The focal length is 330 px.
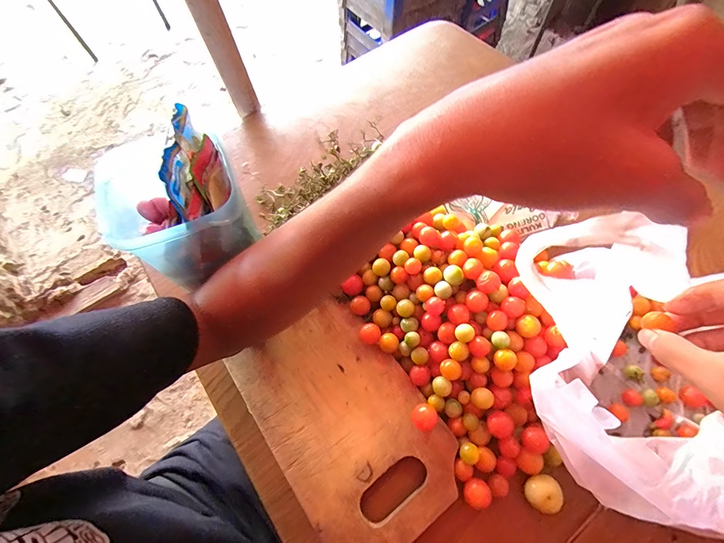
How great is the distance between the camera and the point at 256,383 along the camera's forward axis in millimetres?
314

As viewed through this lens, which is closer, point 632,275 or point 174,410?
point 632,275

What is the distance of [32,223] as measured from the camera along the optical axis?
130.5 cm

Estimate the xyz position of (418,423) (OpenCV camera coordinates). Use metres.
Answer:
(0.048, 0.127, 0.277)

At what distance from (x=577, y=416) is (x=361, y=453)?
169 millimetres

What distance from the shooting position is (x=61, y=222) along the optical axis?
1315mm

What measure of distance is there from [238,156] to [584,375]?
47.5cm

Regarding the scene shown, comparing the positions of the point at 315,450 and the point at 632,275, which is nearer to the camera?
the point at 632,275

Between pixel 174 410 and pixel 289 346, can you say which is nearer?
pixel 289 346

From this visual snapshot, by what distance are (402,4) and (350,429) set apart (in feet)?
4.185

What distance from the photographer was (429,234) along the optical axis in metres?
0.328

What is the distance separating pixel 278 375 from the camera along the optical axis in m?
0.317

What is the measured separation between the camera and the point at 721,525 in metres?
0.214

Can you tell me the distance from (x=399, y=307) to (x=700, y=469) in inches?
9.64

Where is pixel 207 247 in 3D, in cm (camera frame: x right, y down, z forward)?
(-12.3, -1.9, 26.6)

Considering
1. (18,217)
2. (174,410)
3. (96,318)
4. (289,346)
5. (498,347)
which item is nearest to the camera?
(96,318)

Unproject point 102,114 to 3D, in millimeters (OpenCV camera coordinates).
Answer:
(-1207, -733, 1544)

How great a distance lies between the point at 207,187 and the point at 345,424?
0.228 meters

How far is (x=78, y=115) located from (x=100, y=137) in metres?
0.109

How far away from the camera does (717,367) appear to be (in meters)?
0.177

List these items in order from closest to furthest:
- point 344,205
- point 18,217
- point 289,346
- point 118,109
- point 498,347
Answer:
point 344,205
point 498,347
point 289,346
point 18,217
point 118,109

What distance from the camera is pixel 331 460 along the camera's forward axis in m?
0.284

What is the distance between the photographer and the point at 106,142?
1.579m
